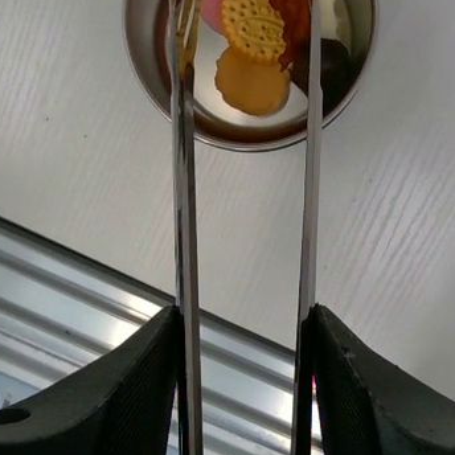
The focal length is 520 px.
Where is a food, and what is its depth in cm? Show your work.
Position in the image: (251, 86)
Edge pixels: (217, 73), (287, 97)
Size in the image = sqrt((287 - 217)**2 + (97 - 73)**2) = 74 px
True size ~ 4.1 cm
Depth = focal length * true size / size in the image = 520 * 4.1 / 74 = 28.8 cm
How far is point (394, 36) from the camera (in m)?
0.293
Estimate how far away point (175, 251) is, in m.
0.325
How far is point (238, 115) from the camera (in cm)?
29.6
